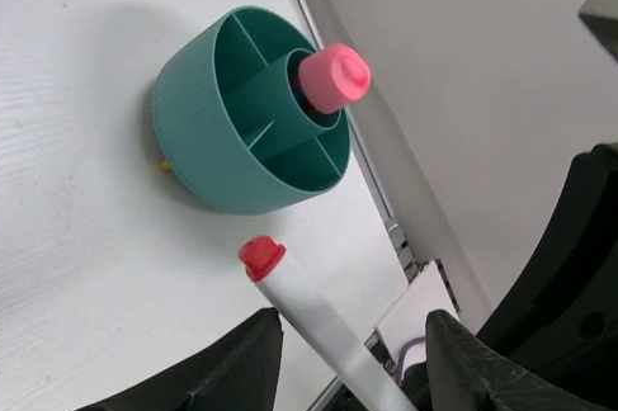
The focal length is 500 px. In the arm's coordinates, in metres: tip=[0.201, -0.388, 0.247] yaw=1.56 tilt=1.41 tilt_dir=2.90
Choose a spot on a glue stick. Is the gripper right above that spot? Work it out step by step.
Glue stick: at (333, 75)
Spot straight below the gripper: (22, 392)
Offset right in the picture ≈ 0.083 m
Offset up in the picture ≈ 0.207 m
Picture right, in the arm's axes = (cos(yaw), sin(yaw)) = (cos(1.56), sin(1.56)) = (0.011, 1.000)
Picture up, in the arm's axes = (-sin(yaw), cos(yaw)) = (-1.000, 0.011)
Move = offset right × picture right + offset up × picture up = 0.083 × (0.011, 1.000) + 0.207 × (-1.000, 0.011) = (-0.206, 0.085) m
Goal = tip + move = (0.201, -0.388) + (-0.206, 0.085) = (-0.005, -0.303) m
Distance to move = √((-0.206)² + 0.085²) = 0.223 m
Lined up (within 0.02 m)? 0.223 ≥ 0.02, so no
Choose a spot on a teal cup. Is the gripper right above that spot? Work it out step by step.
Teal cup: at (248, 110)
Spot straight below the gripper: (22, 392)
Offset right in the picture ≈ 0.071 m
Offset up in the picture ≈ 0.206 m
Picture right, in the arm's axes = (cos(yaw), sin(yaw)) = (cos(1.56), sin(1.56)) = (0.011, 1.000)
Picture up, in the arm's axes = (-sin(yaw), cos(yaw)) = (-1.000, 0.011)
Move = offset right × picture right + offset up × picture up = 0.071 × (0.011, 1.000) + 0.206 × (-1.000, 0.011) = (-0.205, 0.073) m
Goal = tip + move = (0.201, -0.388) + (-0.205, 0.073) = (-0.004, -0.315) m
Distance to move = √((-0.205)² + 0.073²) = 0.218 m
Lined up (within 0.02 m)? 0.218 ≥ 0.02, so no
